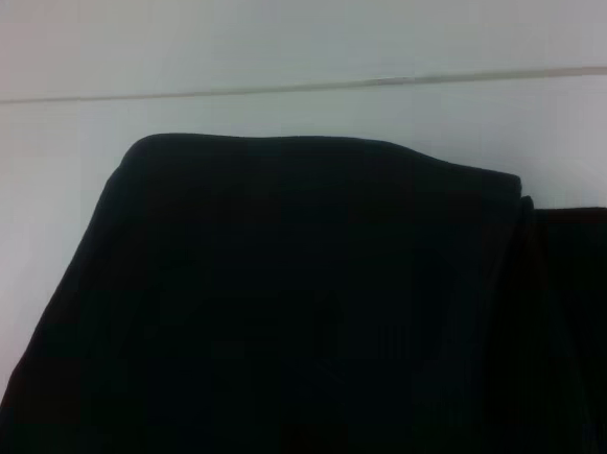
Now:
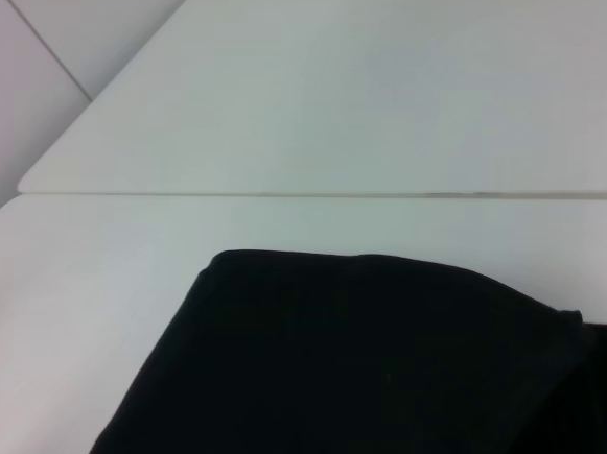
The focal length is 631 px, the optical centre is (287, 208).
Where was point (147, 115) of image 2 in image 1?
[60, 9]
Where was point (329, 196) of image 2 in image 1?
[266, 90]
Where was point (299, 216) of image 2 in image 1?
[234, 114]
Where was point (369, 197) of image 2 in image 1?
[309, 89]
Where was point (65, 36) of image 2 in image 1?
out of view
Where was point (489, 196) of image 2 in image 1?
[439, 79]
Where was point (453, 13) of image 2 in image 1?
out of view
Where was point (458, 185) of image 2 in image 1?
[405, 69]
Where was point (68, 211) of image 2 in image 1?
out of view
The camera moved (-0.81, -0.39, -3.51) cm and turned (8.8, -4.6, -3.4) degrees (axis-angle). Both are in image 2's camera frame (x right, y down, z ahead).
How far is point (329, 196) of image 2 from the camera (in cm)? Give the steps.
In image 1: (266, 90)
Lens distortion: small
With the camera's turn undone = (266, 90) rotated by (-8.8, 4.6, 3.4) degrees = (321, 189)
Parallax in x = 321 − 329 = -8 px, too small to triangulate
Estimated depth ≈ 44.8 cm
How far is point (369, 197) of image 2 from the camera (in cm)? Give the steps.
In image 1: (309, 89)
Lens distortion: small
With the camera's turn undone = (309, 89) rotated by (-8.8, 4.6, 3.4) degrees = (363, 190)
Parallax in y = 190 − 197 = -7 px, too small to triangulate
Estimated depth ≈ 43.0 cm
